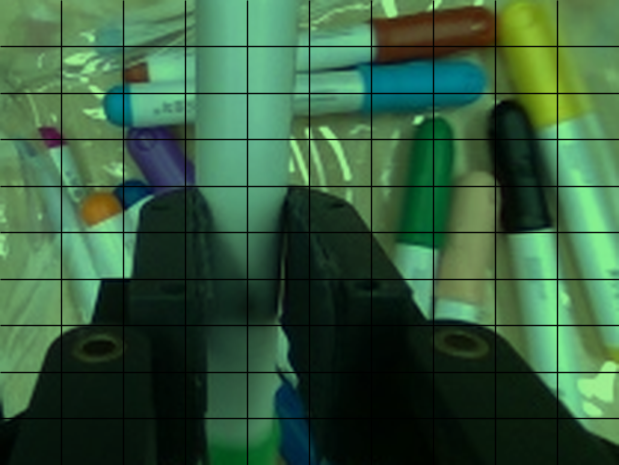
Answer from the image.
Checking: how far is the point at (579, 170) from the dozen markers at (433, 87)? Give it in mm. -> 57 mm
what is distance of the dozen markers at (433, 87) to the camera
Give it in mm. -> 234 mm
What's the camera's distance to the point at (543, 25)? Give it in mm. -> 241 mm
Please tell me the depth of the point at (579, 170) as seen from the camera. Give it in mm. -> 242 mm
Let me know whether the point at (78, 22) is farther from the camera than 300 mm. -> nope
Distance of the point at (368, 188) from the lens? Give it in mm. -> 245 mm
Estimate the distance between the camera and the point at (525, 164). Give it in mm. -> 239 mm
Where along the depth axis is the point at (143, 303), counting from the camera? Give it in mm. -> 73 mm
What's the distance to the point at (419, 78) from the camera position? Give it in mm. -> 233 mm
